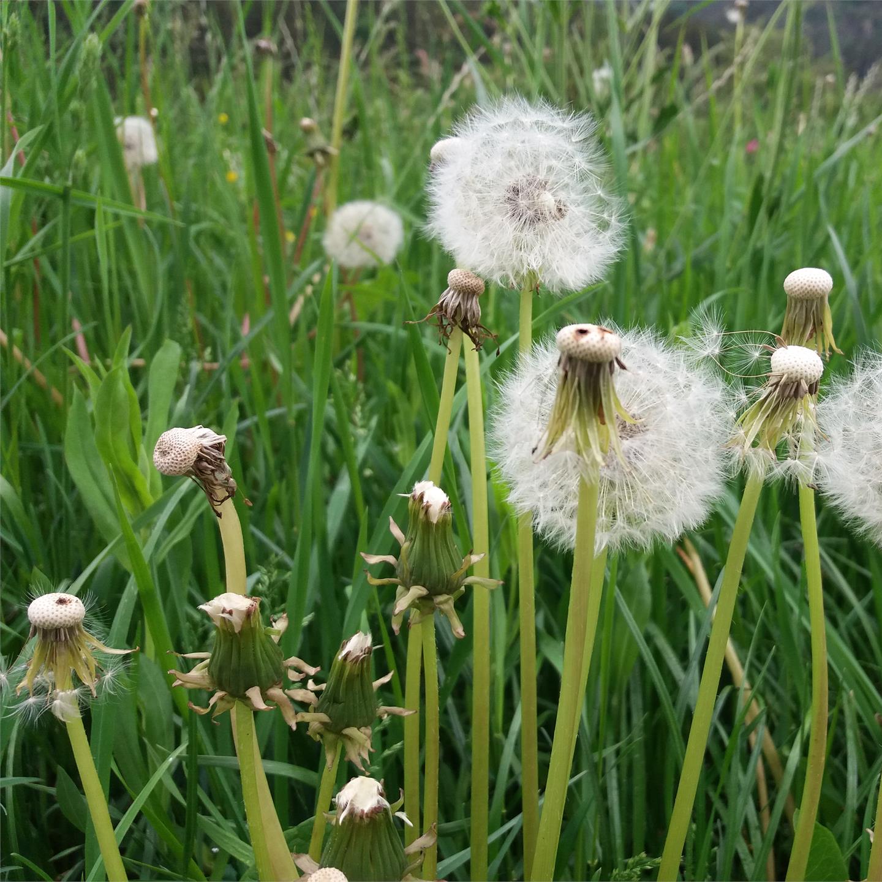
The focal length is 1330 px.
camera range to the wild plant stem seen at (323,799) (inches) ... 9.5
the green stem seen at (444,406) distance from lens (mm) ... 253
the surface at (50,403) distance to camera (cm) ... 37.6
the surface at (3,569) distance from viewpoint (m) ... 0.337
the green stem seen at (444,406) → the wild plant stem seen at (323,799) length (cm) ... 7.6
